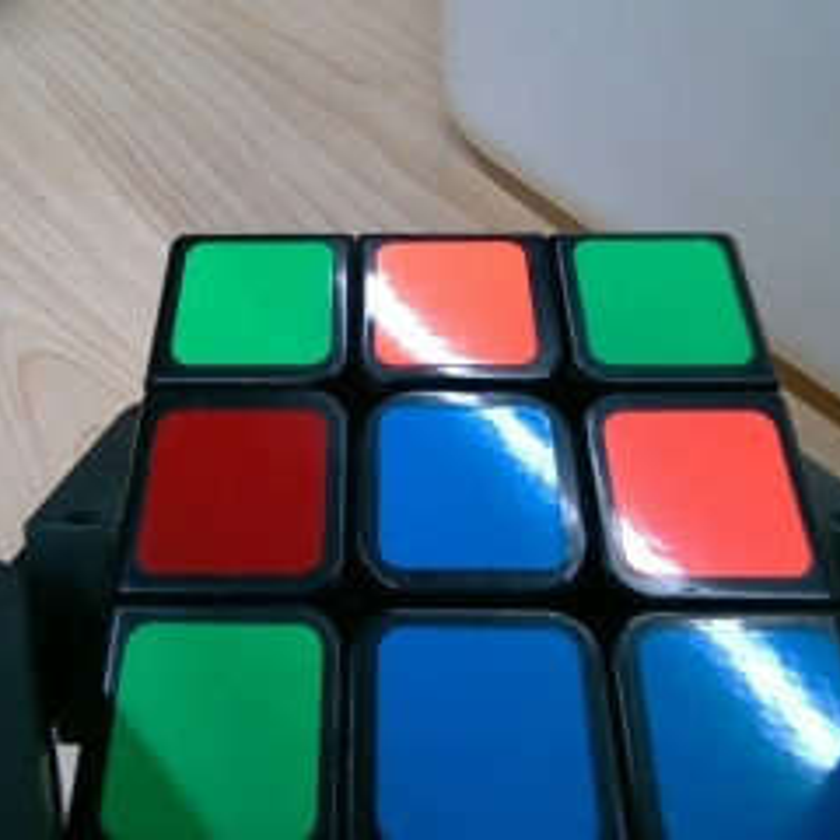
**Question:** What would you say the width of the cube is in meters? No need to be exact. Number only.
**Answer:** 0.02

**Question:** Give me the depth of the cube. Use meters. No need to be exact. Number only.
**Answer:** 0.07

